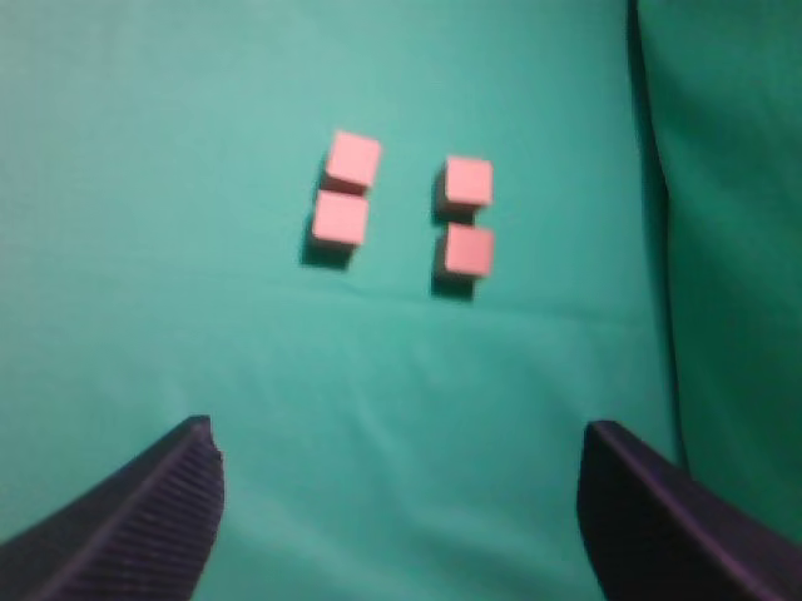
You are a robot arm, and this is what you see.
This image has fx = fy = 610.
Operator: Depth to the pink cube seen at (341, 213), please. Use cm. Leave out the unit.
Robot: 36.5
Operator: Tell me the width of the pink cube seen at (341, 213) in the real world. Use cm. Leave out the unit.
Robot: 3.0
